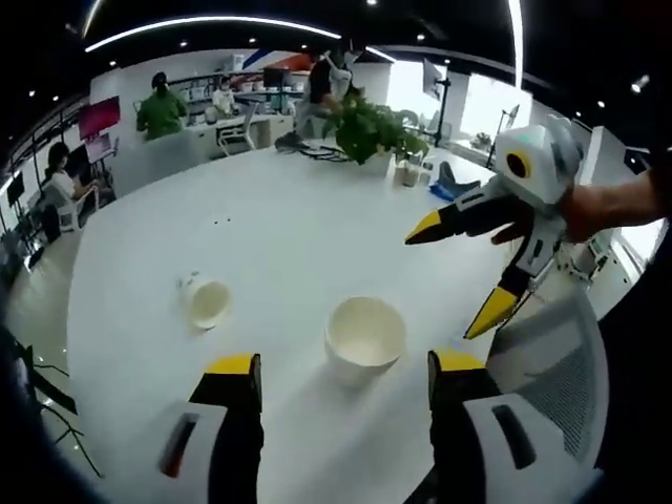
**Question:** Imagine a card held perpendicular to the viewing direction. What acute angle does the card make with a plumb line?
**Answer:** approx. 39 deg

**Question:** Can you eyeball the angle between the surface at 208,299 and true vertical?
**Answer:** approx. 6 deg

